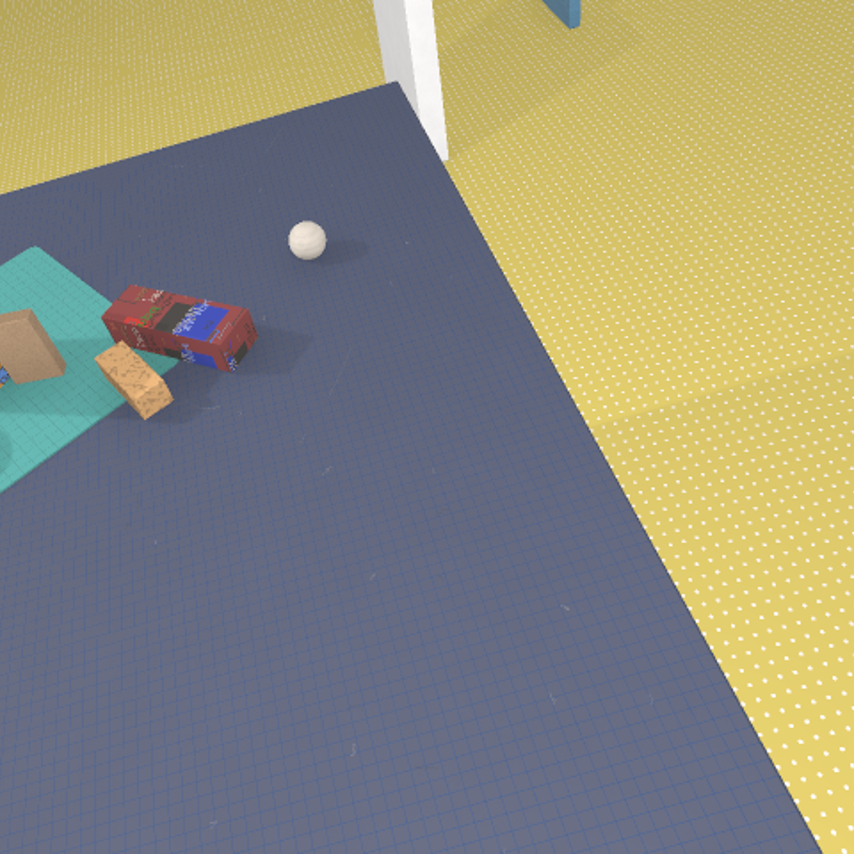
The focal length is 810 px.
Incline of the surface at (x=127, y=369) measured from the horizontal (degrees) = 0
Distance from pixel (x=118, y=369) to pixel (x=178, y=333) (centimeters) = 5.5
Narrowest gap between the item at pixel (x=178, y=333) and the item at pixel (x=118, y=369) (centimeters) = 1.2
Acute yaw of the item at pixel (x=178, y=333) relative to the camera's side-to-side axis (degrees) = 23
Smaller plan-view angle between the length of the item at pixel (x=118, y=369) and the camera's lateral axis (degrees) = 47
